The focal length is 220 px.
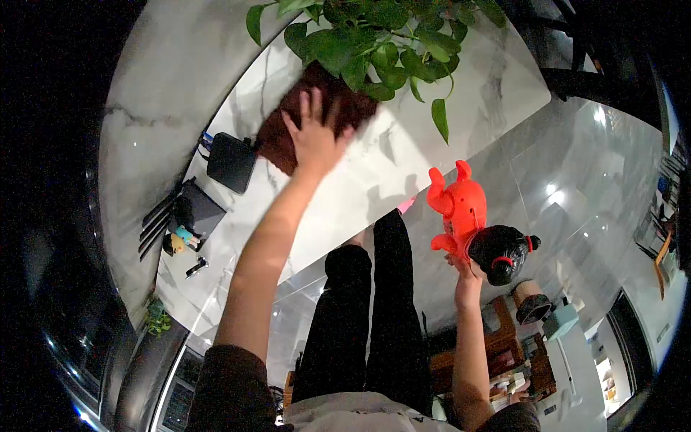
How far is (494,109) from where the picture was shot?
30.5 centimetres

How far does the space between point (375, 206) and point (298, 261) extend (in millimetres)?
235

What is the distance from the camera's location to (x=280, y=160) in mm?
395

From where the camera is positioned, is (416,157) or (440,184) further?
(416,157)

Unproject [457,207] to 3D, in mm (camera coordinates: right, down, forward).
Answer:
(125, -18, 258)

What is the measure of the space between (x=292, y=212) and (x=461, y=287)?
0.278 m

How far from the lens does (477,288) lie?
0.288m

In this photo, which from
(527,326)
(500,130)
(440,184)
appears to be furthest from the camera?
(527,326)

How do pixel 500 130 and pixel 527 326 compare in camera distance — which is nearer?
pixel 500 130

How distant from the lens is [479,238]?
244mm

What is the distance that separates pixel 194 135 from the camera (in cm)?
35.2

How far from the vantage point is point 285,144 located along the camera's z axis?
1.233 ft

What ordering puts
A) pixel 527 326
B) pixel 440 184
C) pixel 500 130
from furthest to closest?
pixel 527 326
pixel 500 130
pixel 440 184

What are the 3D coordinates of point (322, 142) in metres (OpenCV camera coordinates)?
(-0.057, -0.130, 0.340)

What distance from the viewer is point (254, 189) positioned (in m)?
0.434

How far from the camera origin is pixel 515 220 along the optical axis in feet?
2.795

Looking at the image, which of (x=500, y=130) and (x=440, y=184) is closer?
(x=440, y=184)

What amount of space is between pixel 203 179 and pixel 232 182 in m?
0.084

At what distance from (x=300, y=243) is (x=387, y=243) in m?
0.384

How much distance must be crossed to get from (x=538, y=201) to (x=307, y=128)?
107.2 centimetres

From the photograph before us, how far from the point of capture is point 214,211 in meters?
0.467

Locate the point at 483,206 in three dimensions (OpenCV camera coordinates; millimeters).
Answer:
(163, -21, 254)

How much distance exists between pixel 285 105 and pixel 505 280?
41.7 cm
